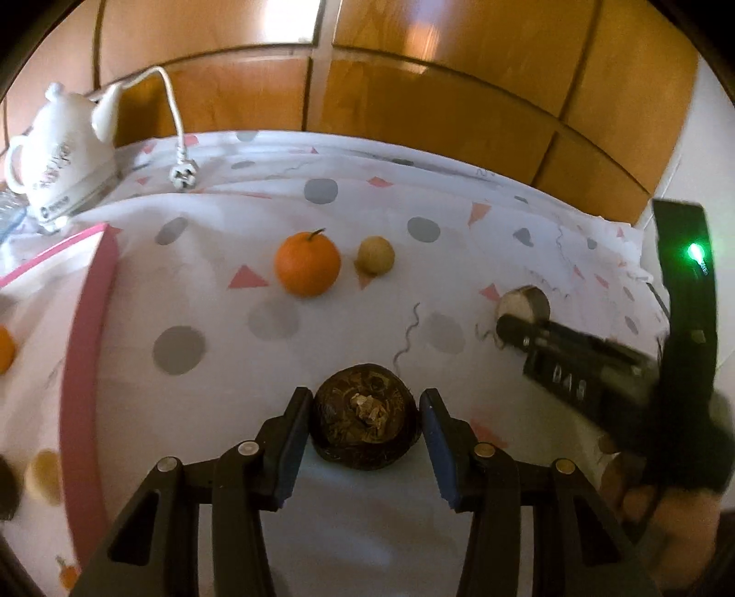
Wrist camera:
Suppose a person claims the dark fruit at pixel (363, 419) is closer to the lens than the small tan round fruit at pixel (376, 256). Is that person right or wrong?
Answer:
right
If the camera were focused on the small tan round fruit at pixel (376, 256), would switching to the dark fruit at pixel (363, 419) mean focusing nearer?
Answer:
yes
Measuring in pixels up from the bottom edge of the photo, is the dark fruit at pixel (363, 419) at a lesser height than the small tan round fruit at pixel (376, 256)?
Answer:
yes
